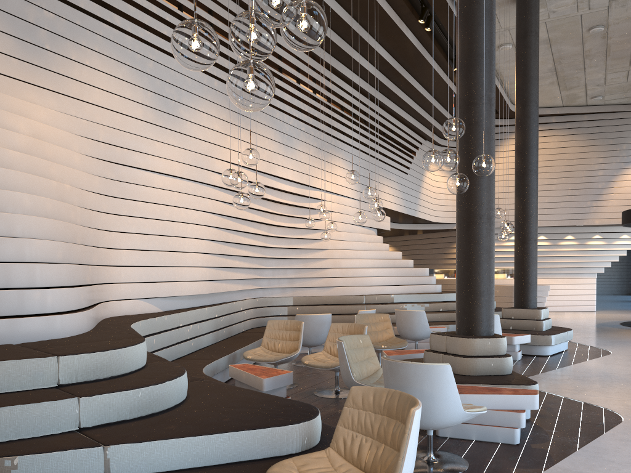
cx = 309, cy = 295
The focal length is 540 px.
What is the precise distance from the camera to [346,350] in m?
4.71

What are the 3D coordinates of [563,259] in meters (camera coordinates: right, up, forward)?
(8.19, 1.15, 17.50)

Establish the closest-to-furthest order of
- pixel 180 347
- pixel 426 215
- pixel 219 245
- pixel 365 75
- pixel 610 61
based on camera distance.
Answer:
1. pixel 180 347
2. pixel 219 245
3. pixel 365 75
4. pixel 610 61
5. pixel 426 215

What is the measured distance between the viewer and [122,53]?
5768 millimetres

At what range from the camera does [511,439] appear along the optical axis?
423 cm

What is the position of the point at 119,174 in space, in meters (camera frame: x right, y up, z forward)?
(-2.01, 1.28, 5.76)

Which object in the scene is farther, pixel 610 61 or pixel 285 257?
pixel 610 61

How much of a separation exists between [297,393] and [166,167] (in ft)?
9.96

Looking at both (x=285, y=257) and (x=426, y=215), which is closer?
(x=285, y=257)

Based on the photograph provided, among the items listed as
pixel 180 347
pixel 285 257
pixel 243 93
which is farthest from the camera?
pixel 285 257

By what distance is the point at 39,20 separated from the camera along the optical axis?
16.1 ft

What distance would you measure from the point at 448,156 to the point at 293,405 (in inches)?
88.2

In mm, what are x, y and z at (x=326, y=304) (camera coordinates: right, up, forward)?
(329, -179, 10446)

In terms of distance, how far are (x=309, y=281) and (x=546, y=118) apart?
1045 centimetres

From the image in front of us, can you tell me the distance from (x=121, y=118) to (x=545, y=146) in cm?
1424

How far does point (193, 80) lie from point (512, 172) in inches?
495

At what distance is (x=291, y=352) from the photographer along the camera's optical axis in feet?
21.7

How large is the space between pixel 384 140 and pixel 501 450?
400 inches

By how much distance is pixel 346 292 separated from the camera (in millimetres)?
10561

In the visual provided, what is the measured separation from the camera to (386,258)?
37.7 feet

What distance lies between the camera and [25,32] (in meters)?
4.80

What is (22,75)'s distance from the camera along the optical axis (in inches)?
188

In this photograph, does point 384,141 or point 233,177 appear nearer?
point 233,177
